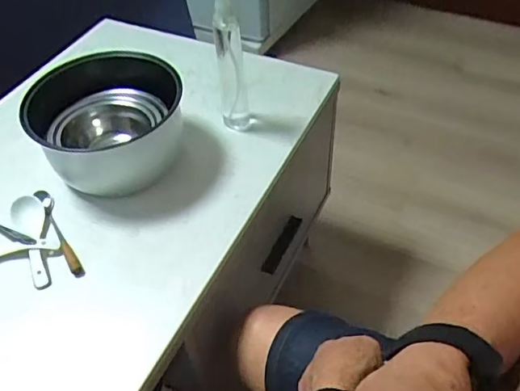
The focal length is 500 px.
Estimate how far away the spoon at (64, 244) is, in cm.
62.8
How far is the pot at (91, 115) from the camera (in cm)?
66.7
